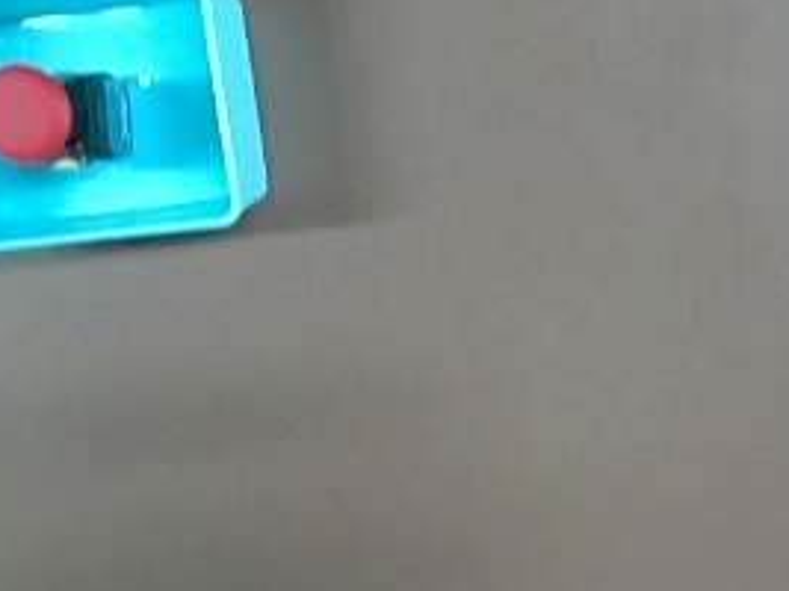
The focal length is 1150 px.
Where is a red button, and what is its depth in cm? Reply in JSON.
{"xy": [22, 110], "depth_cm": 44.6}
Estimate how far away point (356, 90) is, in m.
0.515
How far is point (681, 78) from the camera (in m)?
0.510
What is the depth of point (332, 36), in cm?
51.1
